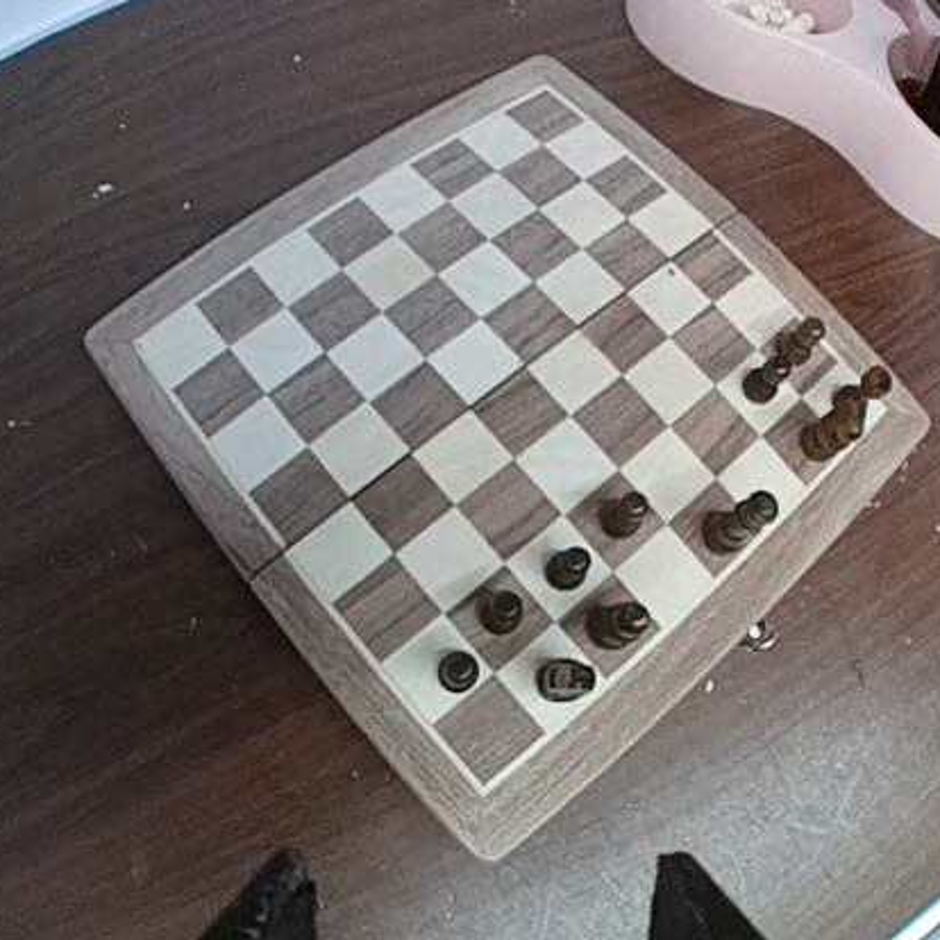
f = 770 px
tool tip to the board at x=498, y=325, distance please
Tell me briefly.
roughly 26.3 centimetres

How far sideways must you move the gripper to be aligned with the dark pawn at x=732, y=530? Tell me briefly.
Probably 9.5 centimetres right.

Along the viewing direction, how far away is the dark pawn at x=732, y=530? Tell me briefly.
It's about 28.4 centimetres away.

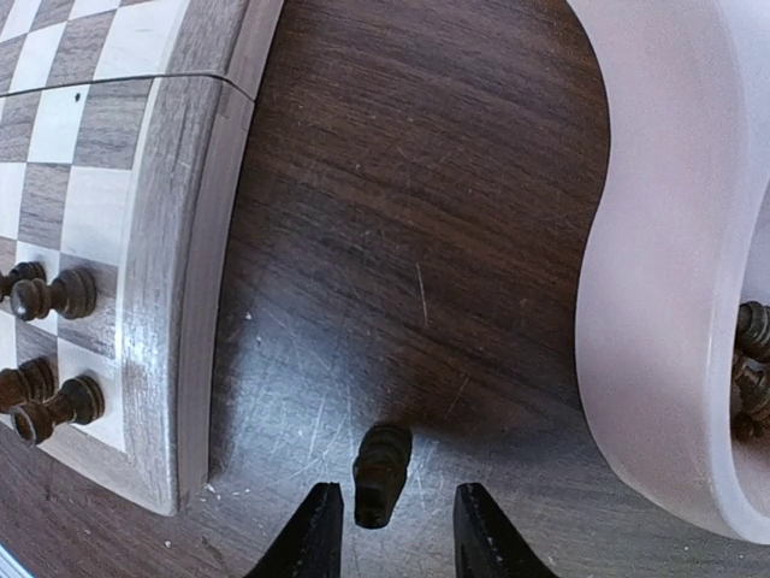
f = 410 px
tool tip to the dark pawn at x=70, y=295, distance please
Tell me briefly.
roughly 11.1 centimetres

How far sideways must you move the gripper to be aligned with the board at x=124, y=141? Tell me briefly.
Probably 8.3 centimetres left.

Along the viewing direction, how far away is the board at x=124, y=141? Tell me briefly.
It's about 10.1 centimetres away.

